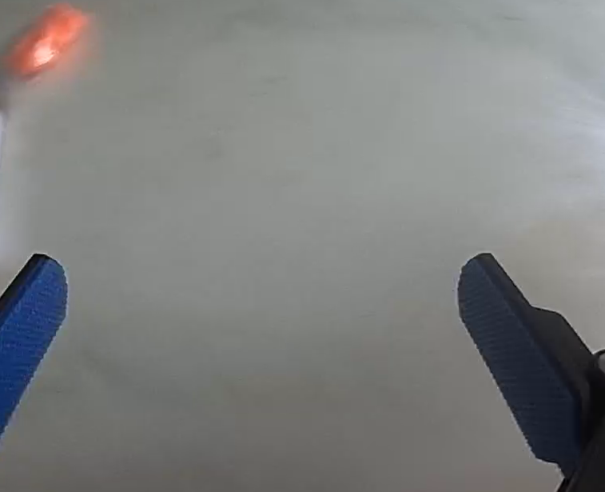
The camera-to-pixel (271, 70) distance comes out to 24 cm.
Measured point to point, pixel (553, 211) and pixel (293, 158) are 13 cm apart.
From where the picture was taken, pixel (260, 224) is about 22 cm away.
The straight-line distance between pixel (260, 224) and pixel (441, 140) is 10 cm.
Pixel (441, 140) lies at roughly 23 cm from the camera.
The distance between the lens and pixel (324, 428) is 20 cm.
